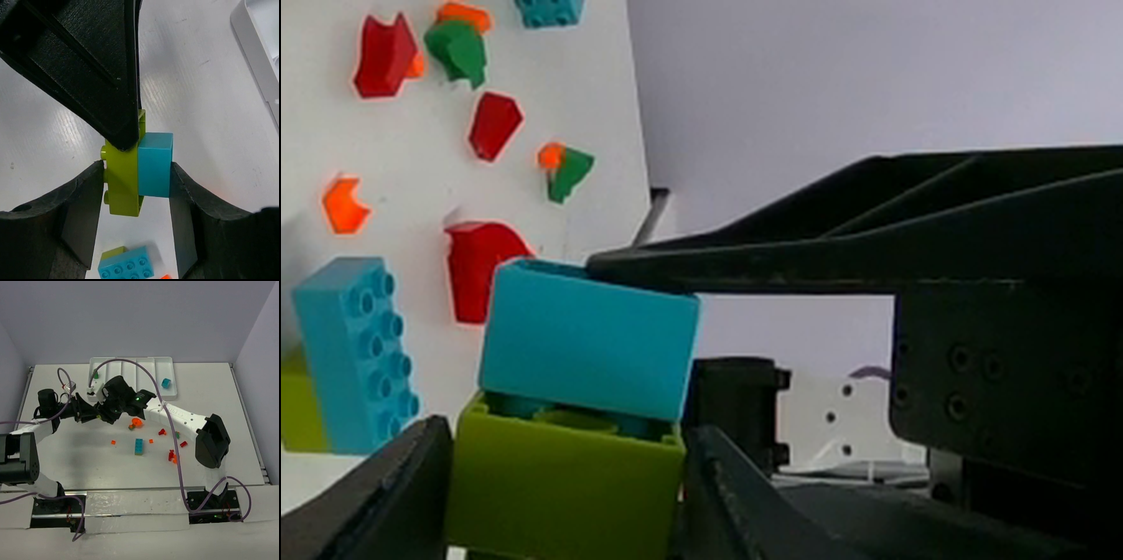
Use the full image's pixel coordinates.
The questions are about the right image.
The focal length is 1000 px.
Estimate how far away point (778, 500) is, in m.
0.11
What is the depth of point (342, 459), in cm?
39.8
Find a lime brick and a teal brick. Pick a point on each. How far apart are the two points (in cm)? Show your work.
Lime brick: at (564, 490), depth ≈ 14.0 cm
Teal brick: at (592, 341), depth ≈ 14.9 cm
Offset in the image plane ≈ 2.1 cm
Depth offset = 14.9 - 14.0 = 0.9 cm
Total distance = √(offset in the image plane² + depth offset²) = √(2.1² + 0.9²) = 2.3 cm
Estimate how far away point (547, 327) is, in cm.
15.0
